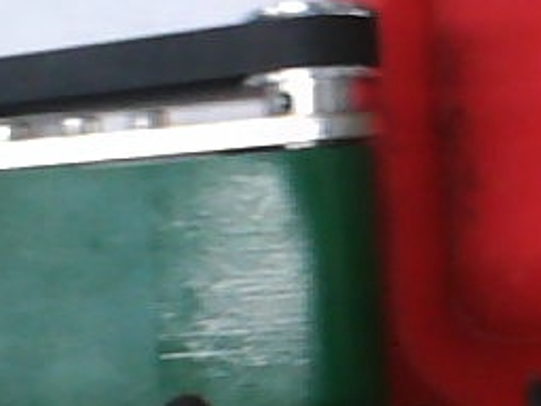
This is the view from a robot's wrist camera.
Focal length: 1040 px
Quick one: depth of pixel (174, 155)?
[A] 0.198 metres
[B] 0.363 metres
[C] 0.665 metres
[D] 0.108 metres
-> [A] 0.198 metres
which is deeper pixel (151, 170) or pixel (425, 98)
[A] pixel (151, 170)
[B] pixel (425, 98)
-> [B] pixel (425, 98)
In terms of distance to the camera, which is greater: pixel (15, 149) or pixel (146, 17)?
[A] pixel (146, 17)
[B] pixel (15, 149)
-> [A] pixel (146, 17)
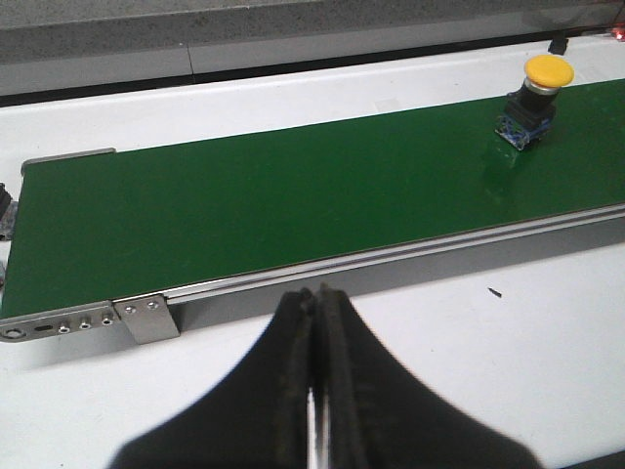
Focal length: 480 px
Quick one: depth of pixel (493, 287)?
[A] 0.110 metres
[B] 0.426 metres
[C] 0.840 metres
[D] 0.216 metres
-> [B] 0.426 metres
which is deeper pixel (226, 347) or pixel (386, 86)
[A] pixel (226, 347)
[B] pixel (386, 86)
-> [B] pixel (386, 86)
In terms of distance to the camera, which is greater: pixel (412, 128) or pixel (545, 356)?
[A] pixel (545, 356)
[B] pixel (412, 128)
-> [B] pixel (412, 128)
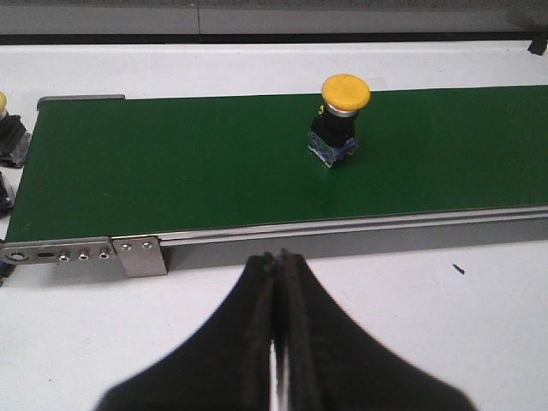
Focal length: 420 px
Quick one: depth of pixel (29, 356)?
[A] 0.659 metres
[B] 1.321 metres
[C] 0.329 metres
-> [C] 0.329 metres
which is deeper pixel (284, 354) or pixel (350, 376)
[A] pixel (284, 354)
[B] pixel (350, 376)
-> [A] pixel (284, 354)
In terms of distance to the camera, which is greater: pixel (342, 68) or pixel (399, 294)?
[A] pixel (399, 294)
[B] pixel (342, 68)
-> [B] pixel (342, 68)
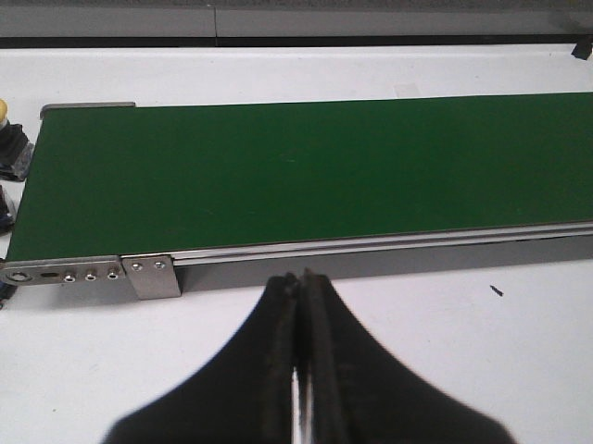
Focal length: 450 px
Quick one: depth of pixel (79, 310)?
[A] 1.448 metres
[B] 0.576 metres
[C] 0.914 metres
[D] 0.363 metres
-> [D] 0.363 metres
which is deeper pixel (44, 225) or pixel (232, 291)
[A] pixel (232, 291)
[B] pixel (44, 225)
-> [A] pixel (232, 291)
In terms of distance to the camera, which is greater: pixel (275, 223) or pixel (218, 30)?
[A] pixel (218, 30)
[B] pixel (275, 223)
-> [A] pixel (218, 30)
